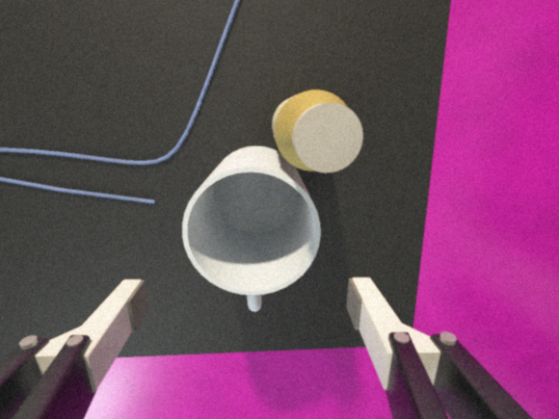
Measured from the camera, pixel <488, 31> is 25.7 cm away.
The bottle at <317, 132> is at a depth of 13.6 cm.
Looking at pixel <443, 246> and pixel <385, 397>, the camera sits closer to pixel <443, 246>.
